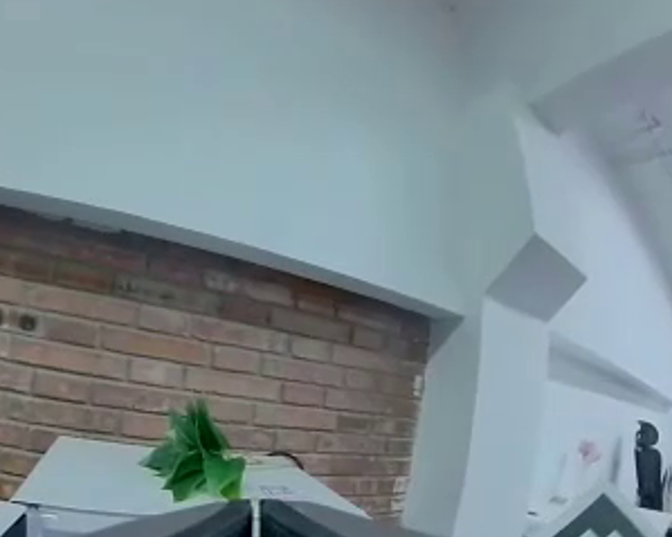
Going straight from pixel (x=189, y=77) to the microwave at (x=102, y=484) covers 79.5 centimeters.
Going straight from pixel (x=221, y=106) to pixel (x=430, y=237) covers 62.4 centimeters.
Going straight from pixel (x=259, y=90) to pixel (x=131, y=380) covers 72.0 centimeters.
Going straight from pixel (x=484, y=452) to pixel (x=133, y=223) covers 103.6 centimeters.
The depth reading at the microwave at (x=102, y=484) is 28.1 centimeters.
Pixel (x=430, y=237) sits 96.9 centimeters from the camera.
